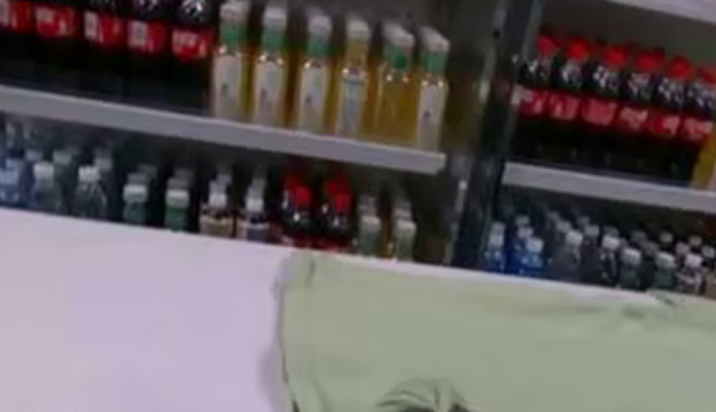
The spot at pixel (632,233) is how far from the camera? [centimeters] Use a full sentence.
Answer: The camera is separated from the spot at pixel (632,233) by 150.6 cm.
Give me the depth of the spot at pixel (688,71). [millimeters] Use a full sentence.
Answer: The distance between the lens and the spot at pixel (688,71) is 1307 mm.
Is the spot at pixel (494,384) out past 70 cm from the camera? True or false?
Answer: False
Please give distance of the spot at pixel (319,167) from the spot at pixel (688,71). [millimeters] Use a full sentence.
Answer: Taking depth into account, the spot at pixel (319,167) and the spot at pixel (688,71) are 763 mm apart.
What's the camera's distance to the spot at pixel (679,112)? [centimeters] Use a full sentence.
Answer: From where the picture was taken, the spot at pixel (679,112) is about 130.5 cm away.
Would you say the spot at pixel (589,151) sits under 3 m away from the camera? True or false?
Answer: True
